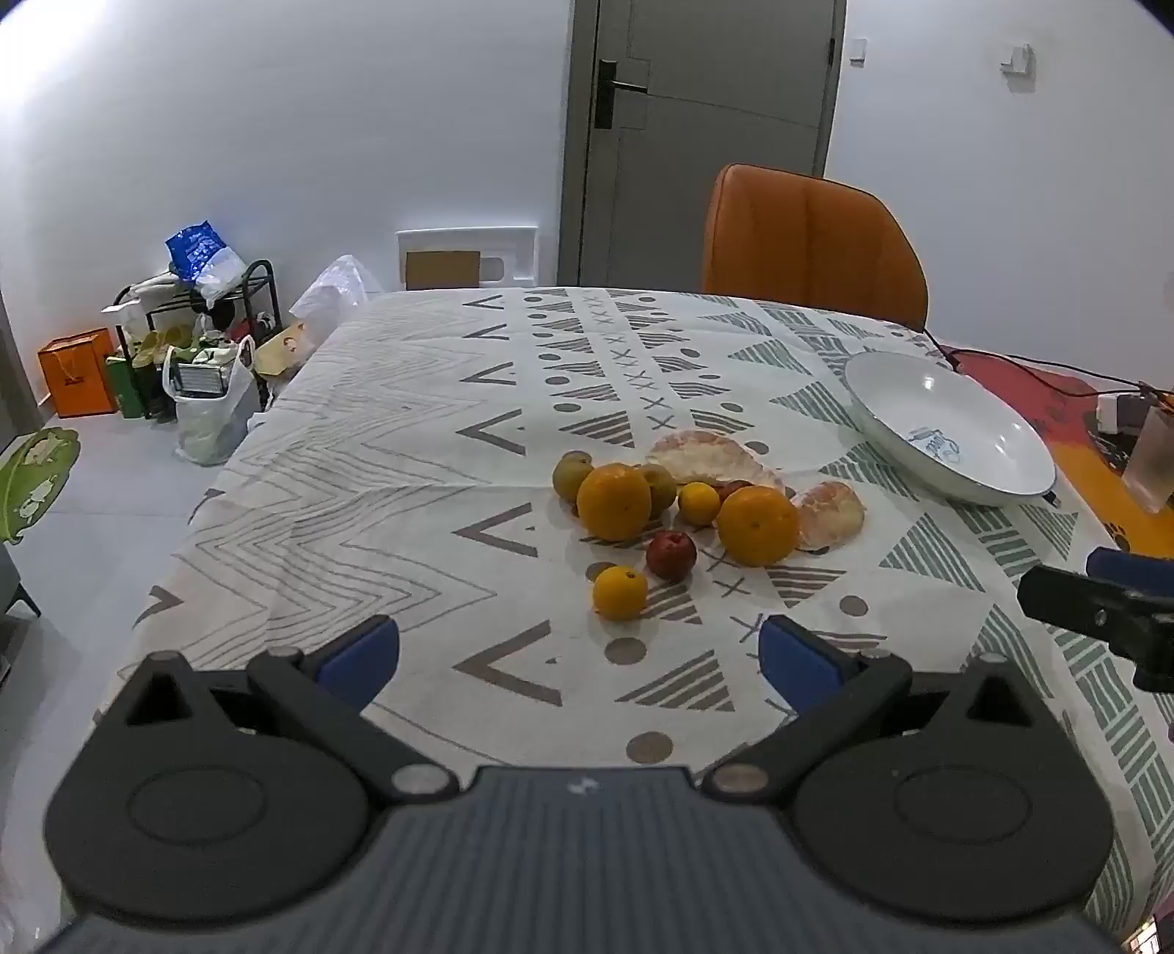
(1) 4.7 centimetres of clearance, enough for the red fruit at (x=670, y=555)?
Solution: Yes
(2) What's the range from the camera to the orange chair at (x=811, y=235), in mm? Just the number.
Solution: 825
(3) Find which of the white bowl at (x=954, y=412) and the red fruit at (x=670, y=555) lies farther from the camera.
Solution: white bowl
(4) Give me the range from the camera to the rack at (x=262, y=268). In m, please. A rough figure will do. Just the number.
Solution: 1.52
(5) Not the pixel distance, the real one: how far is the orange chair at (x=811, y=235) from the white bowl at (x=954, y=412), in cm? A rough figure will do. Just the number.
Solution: 56
